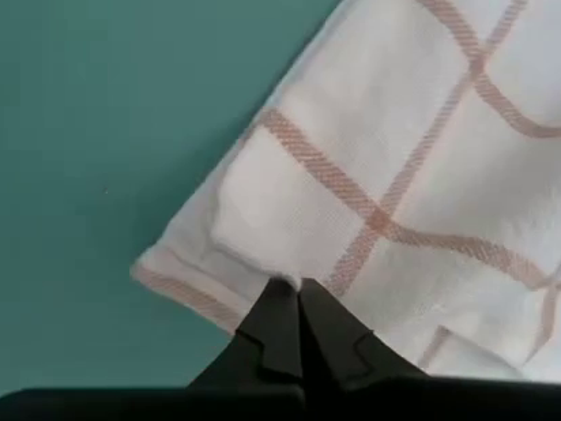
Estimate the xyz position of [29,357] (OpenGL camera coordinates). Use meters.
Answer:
(-0.078, -0.046, -0.128)

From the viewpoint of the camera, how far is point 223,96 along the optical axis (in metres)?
0.136

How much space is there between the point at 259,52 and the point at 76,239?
0.080 meters

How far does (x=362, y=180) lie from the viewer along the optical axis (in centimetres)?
14.1

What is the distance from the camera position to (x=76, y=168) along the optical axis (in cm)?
12.3

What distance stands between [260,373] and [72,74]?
0.327 feet

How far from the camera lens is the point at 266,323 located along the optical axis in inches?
3.06

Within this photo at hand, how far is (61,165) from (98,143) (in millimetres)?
12

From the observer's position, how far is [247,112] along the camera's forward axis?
140mm

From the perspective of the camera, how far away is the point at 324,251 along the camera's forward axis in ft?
0.456

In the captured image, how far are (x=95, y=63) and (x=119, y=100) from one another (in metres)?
0.011

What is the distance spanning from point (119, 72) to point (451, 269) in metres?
0.122

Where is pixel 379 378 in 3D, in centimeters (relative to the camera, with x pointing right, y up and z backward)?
(1.3, -2.3, -6.1)

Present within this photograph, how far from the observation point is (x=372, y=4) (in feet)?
0.453

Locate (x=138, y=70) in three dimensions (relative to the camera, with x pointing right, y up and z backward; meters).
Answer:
(-0.041, 0.040, -0.124)

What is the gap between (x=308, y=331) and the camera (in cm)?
7.9

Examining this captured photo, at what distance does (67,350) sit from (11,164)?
6.0 centimetres

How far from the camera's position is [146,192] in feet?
0.433
